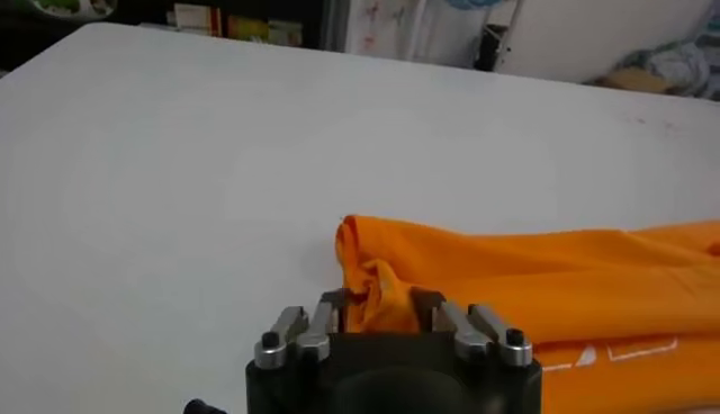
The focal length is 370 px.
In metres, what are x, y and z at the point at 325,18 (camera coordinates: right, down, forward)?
(-0.159, -0.809, 1.554)

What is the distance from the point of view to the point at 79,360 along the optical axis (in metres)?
0.18

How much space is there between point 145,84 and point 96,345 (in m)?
0.33

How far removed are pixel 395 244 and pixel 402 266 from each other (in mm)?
16

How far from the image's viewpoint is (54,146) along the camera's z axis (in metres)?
0.30

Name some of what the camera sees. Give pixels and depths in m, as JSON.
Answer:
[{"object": "T-shirt", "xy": [540, 281], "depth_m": 0.265}]

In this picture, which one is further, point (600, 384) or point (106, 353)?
point (600, 384)

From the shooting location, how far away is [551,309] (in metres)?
0.25

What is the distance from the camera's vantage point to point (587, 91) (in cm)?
68.8

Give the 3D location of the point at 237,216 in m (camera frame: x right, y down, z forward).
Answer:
(-0.094, 0.005, 0.276)

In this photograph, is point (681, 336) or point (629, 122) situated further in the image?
point (629, 122)

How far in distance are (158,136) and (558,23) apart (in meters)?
2.19

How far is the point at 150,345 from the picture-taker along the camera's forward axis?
0.625 feet

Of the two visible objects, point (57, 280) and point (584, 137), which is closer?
point (57, 280)

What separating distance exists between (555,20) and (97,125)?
7.209ft

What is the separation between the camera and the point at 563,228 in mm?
332

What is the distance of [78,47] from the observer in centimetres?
45.7

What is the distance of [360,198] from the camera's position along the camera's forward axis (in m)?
0.32
